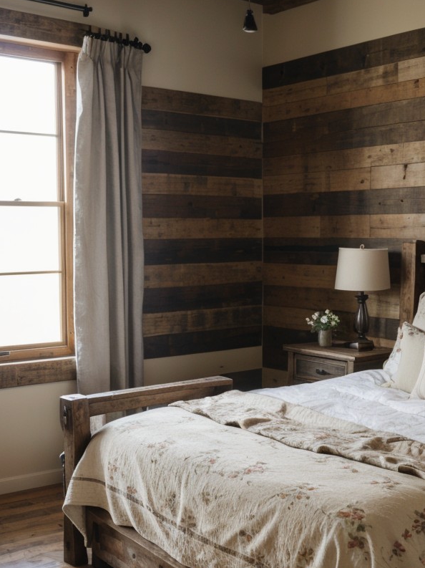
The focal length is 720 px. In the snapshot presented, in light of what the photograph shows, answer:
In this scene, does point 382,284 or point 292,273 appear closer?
point 382,284

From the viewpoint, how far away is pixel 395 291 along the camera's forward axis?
4.45m

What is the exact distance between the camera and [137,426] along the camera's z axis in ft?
9.89

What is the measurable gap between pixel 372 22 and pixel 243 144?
1188mm

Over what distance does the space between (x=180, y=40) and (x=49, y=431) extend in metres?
2.64

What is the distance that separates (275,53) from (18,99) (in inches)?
75.6

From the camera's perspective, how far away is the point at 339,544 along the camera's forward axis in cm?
199

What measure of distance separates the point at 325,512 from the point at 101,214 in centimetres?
264

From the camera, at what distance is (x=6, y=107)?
13.8ft

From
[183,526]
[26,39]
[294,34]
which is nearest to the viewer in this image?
[183,526]

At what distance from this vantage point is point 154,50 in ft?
15.2

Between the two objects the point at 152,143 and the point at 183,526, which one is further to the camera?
the point at 152,143

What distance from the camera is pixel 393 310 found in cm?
447

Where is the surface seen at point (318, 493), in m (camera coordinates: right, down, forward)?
(0.31, 0.62, 2.16)

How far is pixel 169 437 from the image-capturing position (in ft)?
9.23

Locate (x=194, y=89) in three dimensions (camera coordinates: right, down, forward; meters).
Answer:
(-0.12, -1.30, 4.86)

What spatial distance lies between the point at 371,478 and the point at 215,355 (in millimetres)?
2844

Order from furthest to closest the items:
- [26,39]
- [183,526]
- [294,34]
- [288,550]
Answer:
1. [294,34]
2. [26,39]
3. [183,526]
4. [288,550]

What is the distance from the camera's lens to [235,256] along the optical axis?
5.14m

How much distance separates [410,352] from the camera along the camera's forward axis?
3.58 m

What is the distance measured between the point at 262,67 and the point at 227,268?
1487 mm

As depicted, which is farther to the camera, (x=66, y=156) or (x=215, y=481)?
(x=66, y=156)

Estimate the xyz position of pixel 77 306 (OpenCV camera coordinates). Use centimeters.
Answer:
(-79, 13, 423)
